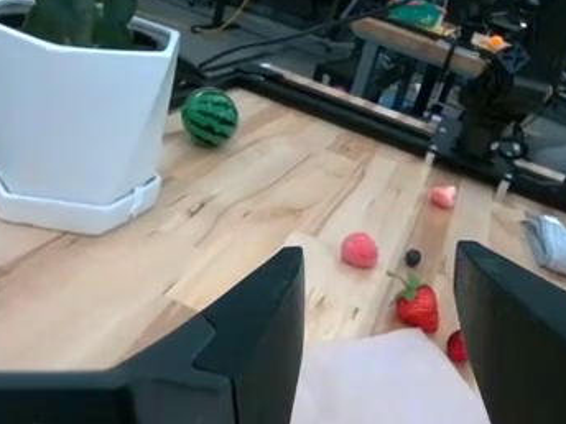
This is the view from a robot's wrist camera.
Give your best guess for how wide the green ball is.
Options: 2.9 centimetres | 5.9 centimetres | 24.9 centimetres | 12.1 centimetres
5.9 centimetres
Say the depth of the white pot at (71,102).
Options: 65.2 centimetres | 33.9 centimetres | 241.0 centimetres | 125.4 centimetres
33.9 centimetres
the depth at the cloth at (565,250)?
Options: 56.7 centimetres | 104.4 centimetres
56.7 centimetres
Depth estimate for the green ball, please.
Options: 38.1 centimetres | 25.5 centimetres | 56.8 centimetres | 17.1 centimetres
56.8 centimetres
